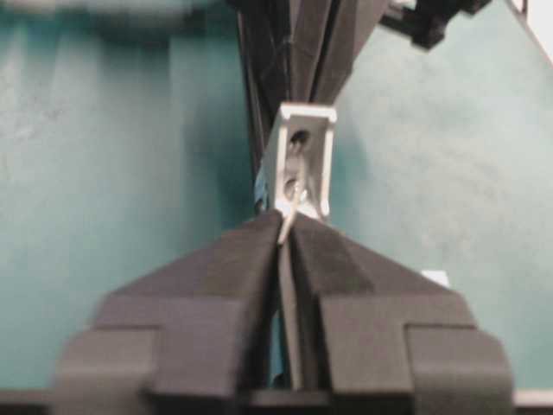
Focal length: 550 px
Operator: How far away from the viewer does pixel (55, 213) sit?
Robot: 8.2 inches
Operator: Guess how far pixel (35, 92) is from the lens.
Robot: 9.6 inches
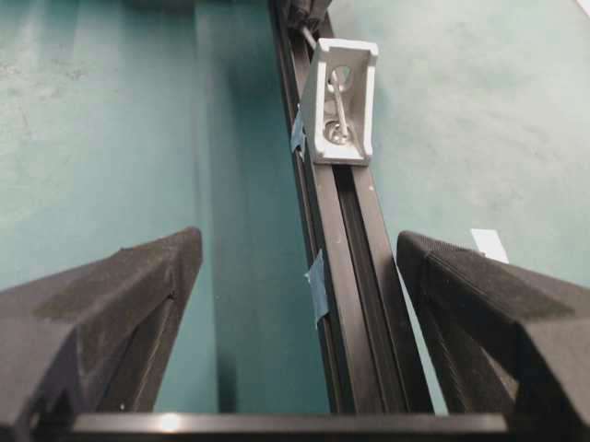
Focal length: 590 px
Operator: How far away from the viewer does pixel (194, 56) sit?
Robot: 10.3 inches
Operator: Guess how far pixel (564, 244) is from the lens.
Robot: 9.1 inches
